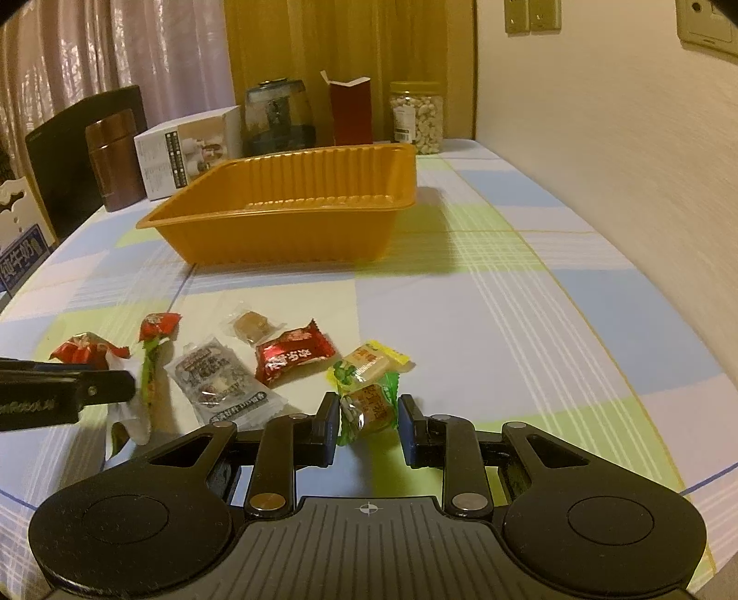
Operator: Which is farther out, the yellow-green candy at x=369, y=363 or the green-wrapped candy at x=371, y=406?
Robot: The yellow-green candy
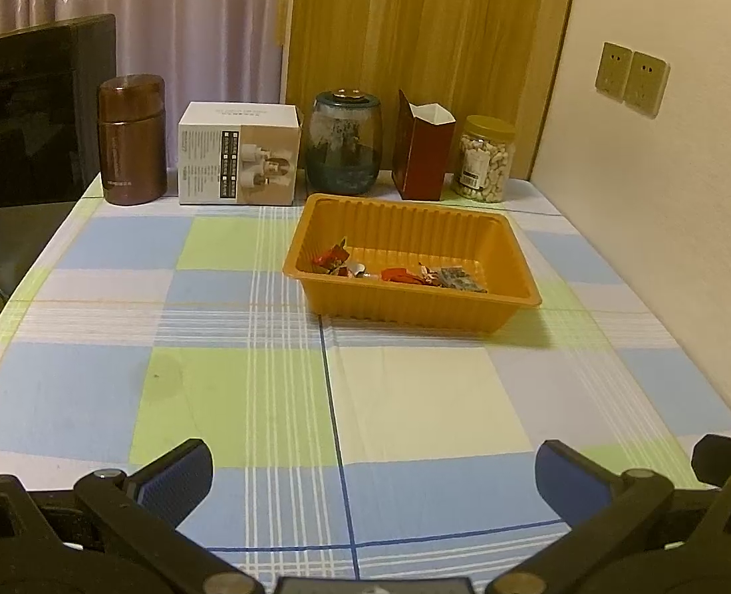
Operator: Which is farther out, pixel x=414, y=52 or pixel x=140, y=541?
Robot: Pixel x=414, y=52
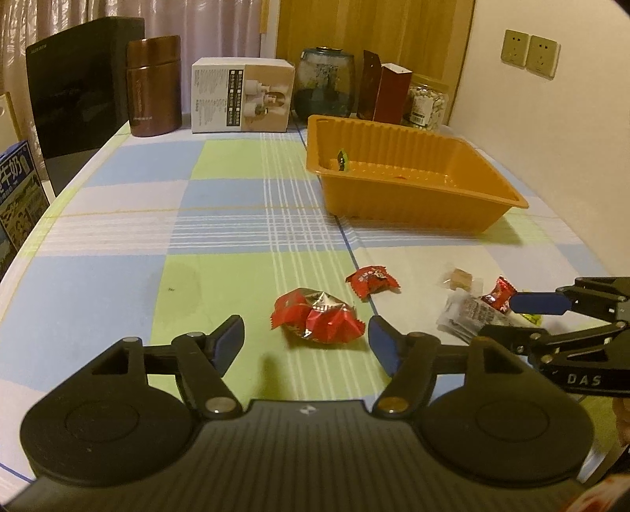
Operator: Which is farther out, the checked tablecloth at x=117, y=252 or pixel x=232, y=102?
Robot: Pixel x=232, y=102
